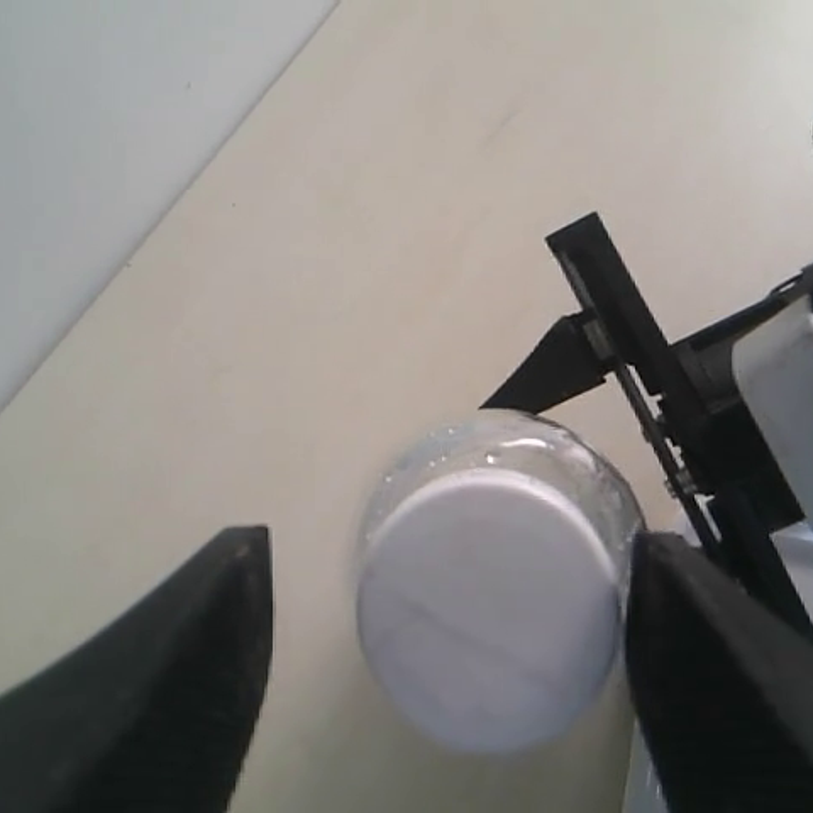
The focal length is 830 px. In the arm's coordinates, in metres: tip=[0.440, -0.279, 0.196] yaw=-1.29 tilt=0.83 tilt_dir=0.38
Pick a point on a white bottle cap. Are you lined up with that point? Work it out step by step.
White bottle cap: at (492, 600)
Where the gripper would land if lowered straight down: (459, 591)
Error right in the picture ~ 0.006 m
Error up in the picture ~ -0.002 m
Picture right, in the arm's axes = (cos(yaw), sin(yaw)) = (cos(-1.29), sin(-1.29)) = (0.277, -0.961)
Picture up, in the arm's axes = (-sin(yaw), cos(yaw)) = (0.961, 0.277)
Move = error right * picture right + error up * picture up = 0.006 * (0.277, -0.961) + (-0.002) * (0.961, 0.277) = (0.000, -0.006) m
New position = tip + move = (0.440, -0.279) + (0.000, -0.006) = (0.440, -0.285) m
Length of the move = sqrt(0.000**2 + (-0.006)**2) = 0.006 m
Lined up (within 0.02 m)? 0.006 < 0.02, so yes
